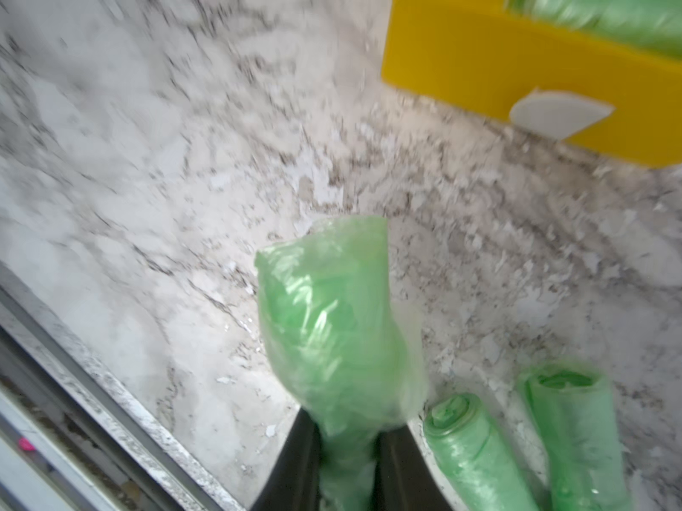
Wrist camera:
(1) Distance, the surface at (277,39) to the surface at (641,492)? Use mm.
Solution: 359 mm
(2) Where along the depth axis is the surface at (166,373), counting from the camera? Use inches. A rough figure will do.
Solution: 7 in
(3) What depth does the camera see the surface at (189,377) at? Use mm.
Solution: 186 mm
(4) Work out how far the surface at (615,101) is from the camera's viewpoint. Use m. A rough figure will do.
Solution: 0.13 m
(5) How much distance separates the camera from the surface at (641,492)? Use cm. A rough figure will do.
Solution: 18 cm
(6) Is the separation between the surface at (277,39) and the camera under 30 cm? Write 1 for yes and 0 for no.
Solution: 1
